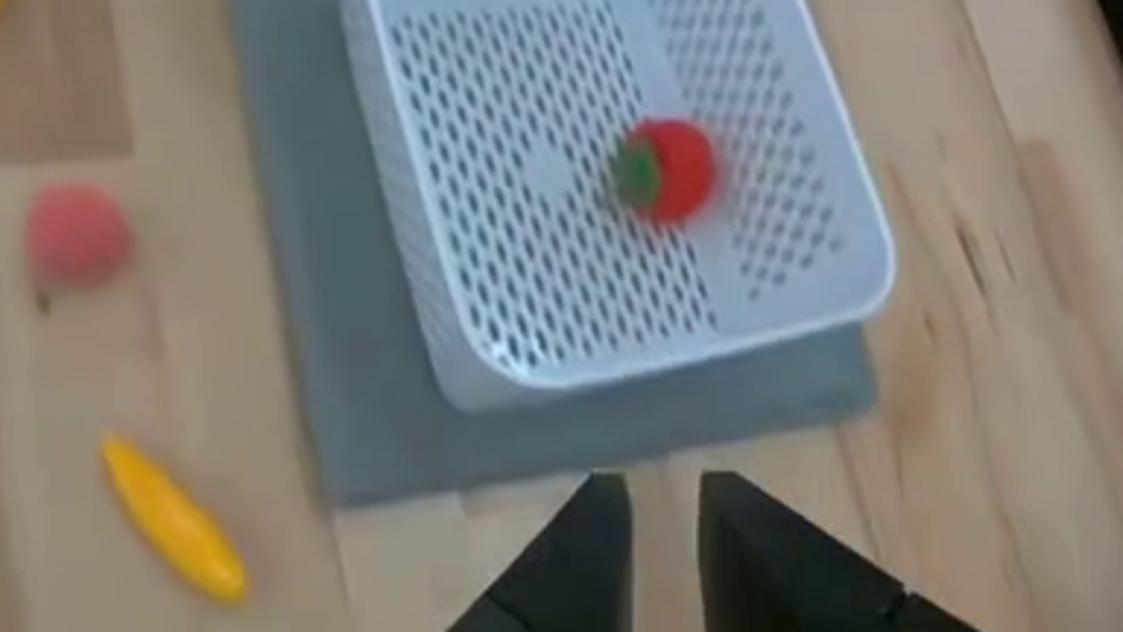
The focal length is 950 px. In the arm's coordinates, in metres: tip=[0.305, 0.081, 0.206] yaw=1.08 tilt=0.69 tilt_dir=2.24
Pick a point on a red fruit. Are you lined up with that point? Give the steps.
Red fruit: at (80, 241)
Where the gripper would land if lowered vertically: (391, 565)
Gap right in the image ≈ -0.103 m
Gap up in the image ≈ 0.096 m
Image right, in the arm's axes = (cos(yaw), sin(yaw)) = (cos(1.08), sin(1.08)) = (0.471, 0.882)
Image up, in the arm's axes = (-sin(yaw), cos(yaw)) = (-0.882, 0.471)
Move = gap right × image right + gap up × image up = -0.103 × (0.471, 0.882) + 0.096 × (-0.882, 0.471) = (-0.133, -0.046) m
Target = tip + move = (0.305, 0.081) + (-0.133, -0.046) = (0.172, 0.035) m
Length of the move = √((-0.133)² + (-0.046)²) = 0.141 m
Lined up (within 0.02 m)? 0.141 ≥ 0.02, so no
